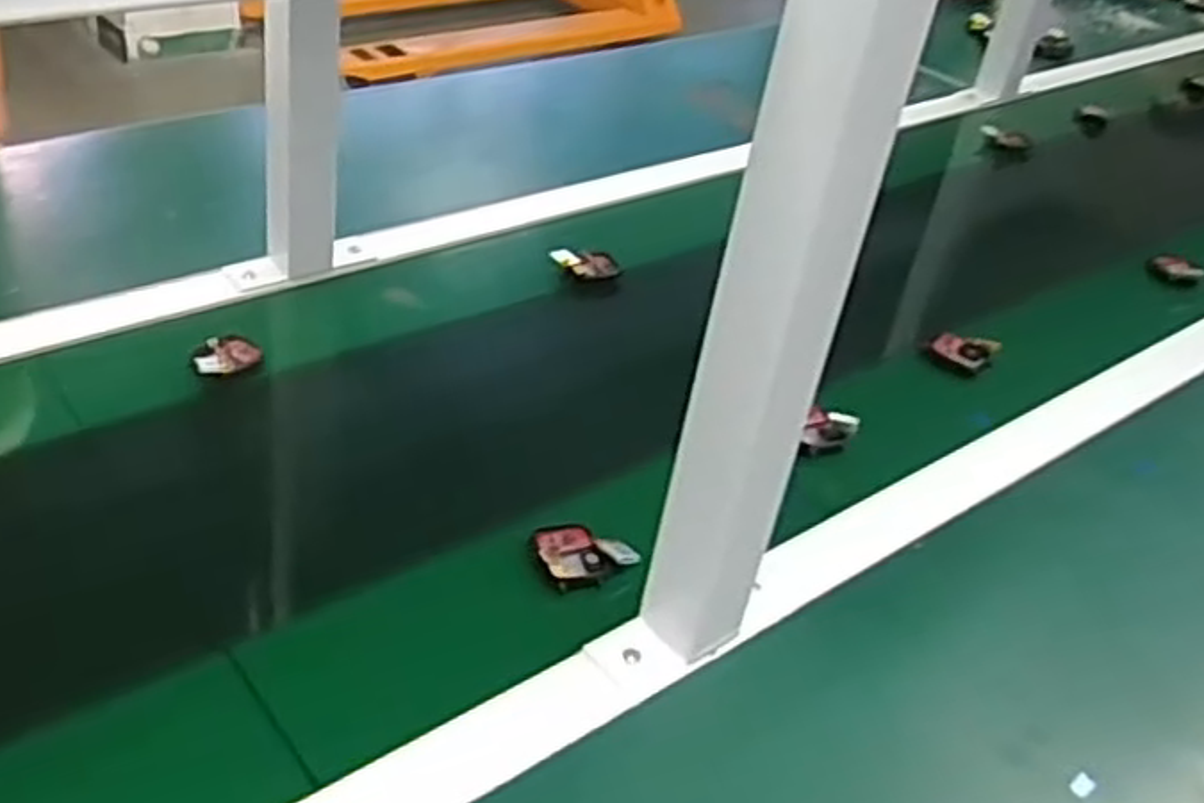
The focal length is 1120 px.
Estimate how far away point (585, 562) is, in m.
0.64
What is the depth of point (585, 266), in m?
0.92
